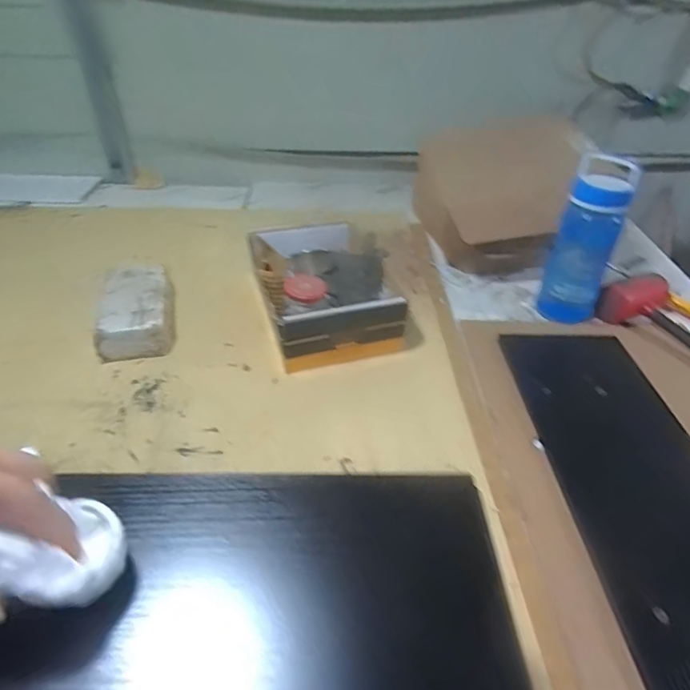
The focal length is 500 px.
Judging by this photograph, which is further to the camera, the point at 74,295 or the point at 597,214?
the point at 74,295

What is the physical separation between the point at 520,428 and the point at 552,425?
0.156 ft

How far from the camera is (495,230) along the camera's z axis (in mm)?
1192

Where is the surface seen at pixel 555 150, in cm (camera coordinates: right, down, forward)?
(46.1, -42.6, 108.3)

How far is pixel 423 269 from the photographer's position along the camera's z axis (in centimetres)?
106.6

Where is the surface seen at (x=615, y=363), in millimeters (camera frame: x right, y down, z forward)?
(446, 30, 818)

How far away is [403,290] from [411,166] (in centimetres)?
67.6

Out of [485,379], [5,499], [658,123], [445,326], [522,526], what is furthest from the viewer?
[658,123]

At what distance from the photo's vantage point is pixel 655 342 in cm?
91.0

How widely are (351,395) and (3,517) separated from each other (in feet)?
1.73

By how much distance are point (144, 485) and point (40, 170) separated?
1.60 m

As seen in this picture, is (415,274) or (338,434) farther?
(415,274)

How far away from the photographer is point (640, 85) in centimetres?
128.9

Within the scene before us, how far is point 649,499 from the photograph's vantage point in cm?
63.9

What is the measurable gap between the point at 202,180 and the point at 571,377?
3.819 ft

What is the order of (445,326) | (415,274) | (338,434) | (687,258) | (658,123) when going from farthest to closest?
(687,258) > (658,123) > (415,274) > (445,326) > (338,434)

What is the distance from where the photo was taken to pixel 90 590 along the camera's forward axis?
0.26m

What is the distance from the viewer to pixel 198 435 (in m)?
0.70

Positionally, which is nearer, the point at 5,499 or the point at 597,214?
the point at 5,499

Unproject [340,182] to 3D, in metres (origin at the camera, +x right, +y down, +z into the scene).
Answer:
(-0.013, -0.484, 1.473)

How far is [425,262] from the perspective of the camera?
3.555 ft

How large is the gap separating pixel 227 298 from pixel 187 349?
0.18 m

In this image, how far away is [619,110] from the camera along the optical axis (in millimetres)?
1321
